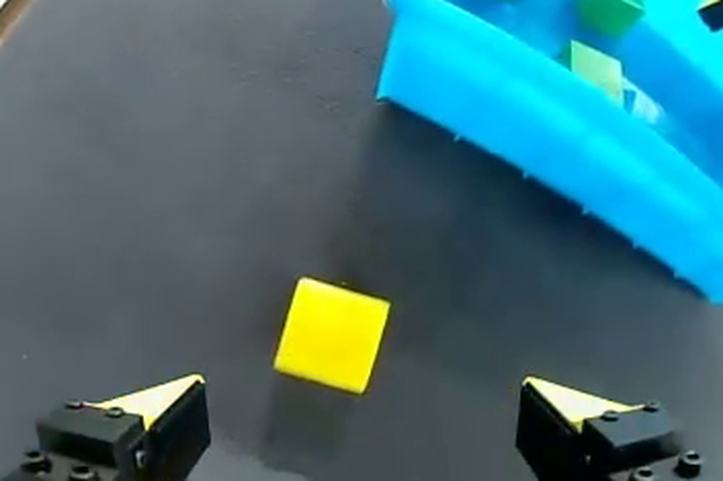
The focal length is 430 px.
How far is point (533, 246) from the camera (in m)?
0.180
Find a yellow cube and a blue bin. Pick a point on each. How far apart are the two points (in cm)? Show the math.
Yellow cube: at (332, 334), depth ≈ 13.5 cm
Blue bin: at (547, 127), depth ≈ 14.0 cm
Difference in the image plane ≈ 10.2 cm
Depth difference = 14.0 - 13.5 = 0.5 cm
Straight-line distance = √(difference in the image plane² + depth difference²) = √(10.2² + 0.5²) = 10.2 cm
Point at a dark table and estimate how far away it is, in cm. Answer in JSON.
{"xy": [97, 138], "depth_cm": 16.7}
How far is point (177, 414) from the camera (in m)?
0.088
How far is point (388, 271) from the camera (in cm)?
17.0
